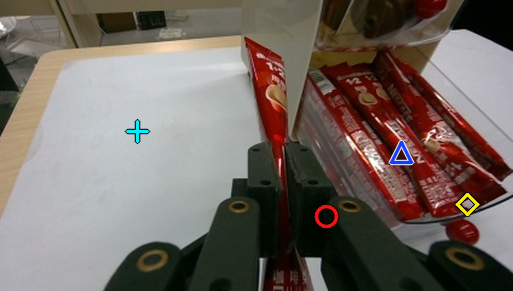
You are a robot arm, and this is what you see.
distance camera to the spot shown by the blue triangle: 0.183 m.
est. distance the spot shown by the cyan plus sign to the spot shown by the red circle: 0.236 m.
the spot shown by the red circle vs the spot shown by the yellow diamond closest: The spot shown by the red circle.
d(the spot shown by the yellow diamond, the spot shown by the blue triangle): 0.103 m.
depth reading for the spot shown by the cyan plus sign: 0.261 m.
